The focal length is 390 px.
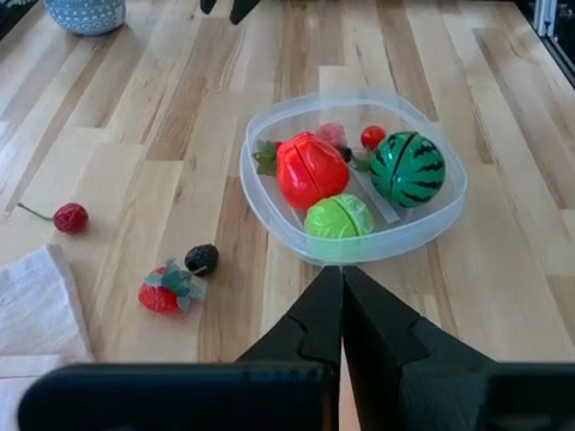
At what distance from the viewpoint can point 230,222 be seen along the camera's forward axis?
0.34 metres

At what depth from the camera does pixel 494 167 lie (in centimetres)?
37.7

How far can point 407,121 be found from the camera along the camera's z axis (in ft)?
1.23

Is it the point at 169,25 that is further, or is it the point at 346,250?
the point at 169,25

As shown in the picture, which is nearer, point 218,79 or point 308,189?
point 308,189

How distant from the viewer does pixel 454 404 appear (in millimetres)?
41

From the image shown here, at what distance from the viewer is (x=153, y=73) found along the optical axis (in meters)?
0.48

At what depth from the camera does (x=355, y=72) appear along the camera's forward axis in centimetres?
48.2

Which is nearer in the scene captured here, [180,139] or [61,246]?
[61,246]

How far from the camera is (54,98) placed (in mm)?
450

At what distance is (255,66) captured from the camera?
19.33 inches

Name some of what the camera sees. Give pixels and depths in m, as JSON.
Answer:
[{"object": "red apple", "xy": [312, 169], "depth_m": 0.305}, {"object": "cherry", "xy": [71, 216], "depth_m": 0.327}, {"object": "dark berry", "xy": [203, 256], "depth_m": 0.295}, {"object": "striped melon", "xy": [407, 169], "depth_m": 0.292}, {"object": "green apple", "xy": [339, 218], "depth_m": 0.280}]

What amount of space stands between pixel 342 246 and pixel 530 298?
6.17 inches

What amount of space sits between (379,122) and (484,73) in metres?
0.20

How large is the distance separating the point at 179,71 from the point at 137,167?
166mm

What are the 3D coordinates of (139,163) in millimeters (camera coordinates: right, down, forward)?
(-143, -50, 385)

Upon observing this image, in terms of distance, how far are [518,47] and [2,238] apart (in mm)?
643

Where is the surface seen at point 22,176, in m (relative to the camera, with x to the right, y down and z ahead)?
(-0.247, -0.036, 0.375)
